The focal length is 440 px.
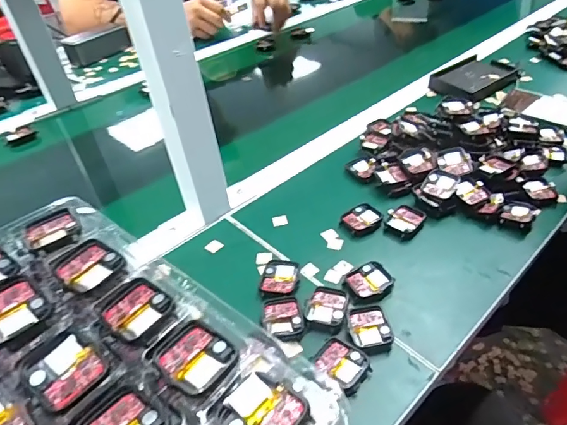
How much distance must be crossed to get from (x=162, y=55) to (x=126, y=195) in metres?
0.576

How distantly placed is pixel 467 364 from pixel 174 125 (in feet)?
3.363

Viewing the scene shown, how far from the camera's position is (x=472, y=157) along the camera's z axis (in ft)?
1.746

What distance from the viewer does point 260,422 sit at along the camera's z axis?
225mm

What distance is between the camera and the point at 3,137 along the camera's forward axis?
2.398 feet

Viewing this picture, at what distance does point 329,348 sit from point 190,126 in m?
0.255

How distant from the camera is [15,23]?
2.320 feet

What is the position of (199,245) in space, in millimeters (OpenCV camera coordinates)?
(-93, 38, 505)

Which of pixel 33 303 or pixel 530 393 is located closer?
pixel 33 303

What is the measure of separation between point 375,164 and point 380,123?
10.9 centimetres

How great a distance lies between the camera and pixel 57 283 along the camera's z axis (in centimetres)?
30.5

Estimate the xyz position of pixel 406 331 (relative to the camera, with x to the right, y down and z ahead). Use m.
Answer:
(0.113, 0.110, 0.397)

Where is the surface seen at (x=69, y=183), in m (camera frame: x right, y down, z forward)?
(-0.401, -0.055, 0.875)

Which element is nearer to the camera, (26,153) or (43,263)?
(43,263)

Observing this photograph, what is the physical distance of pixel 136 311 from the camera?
28.5 centimetres

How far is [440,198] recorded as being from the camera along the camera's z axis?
0.499m

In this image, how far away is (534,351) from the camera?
3.734 feet

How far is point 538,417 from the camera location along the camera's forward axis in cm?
102.2

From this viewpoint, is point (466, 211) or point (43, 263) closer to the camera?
point (43, 263)

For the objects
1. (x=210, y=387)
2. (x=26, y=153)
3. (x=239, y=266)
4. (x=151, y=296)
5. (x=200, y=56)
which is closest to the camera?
(x=210, y=387)

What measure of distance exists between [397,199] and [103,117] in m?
0.581

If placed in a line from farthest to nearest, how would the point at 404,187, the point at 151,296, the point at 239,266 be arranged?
the point at 404,187
the point at 239,266
the point at 151,296

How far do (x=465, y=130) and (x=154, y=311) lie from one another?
445 millimetres
